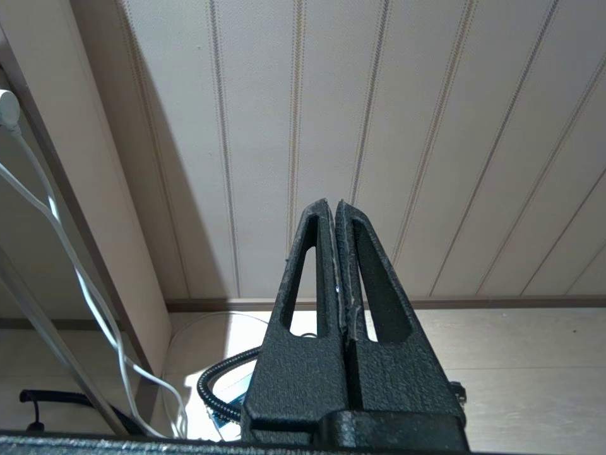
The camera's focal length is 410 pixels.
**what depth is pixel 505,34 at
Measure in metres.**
0.586 metres

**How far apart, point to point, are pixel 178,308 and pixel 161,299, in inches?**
3.7 inches

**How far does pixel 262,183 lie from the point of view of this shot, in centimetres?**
73.5 centimetres

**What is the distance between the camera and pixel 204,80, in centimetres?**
60.2 centimetres

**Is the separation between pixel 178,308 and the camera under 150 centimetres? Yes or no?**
yes

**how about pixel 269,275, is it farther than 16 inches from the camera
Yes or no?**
yes

